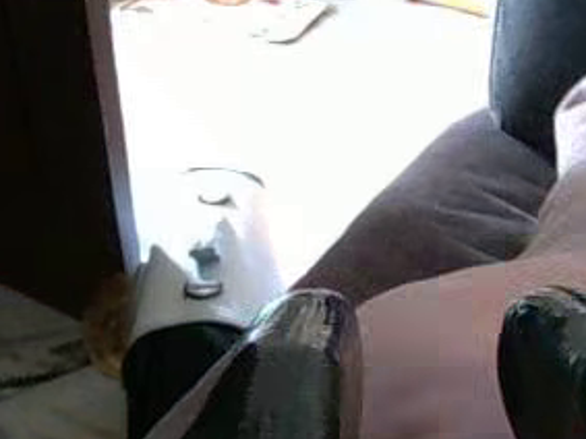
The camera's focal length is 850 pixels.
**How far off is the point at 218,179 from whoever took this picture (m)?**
Approx. 1.167 m

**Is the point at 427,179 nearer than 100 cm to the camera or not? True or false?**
True

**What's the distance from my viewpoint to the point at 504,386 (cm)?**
Approx. 10.7 cm

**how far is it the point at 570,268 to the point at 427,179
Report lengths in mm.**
Approx. 280 mm

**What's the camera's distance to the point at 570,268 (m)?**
Approx. 0.306 m

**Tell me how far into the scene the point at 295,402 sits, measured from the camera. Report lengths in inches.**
Approx. 2.8 in

